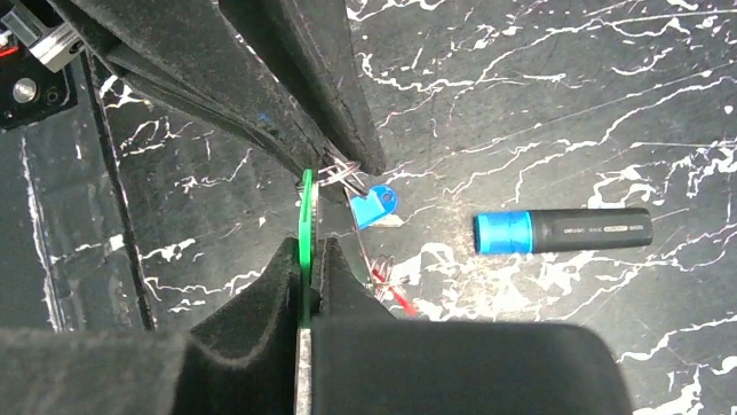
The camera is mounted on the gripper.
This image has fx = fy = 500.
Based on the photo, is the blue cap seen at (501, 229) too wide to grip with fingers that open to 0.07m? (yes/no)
no
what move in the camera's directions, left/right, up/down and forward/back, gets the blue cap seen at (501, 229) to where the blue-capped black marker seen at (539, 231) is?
right: 0.022m, down: 0.000m, back: 0.004m
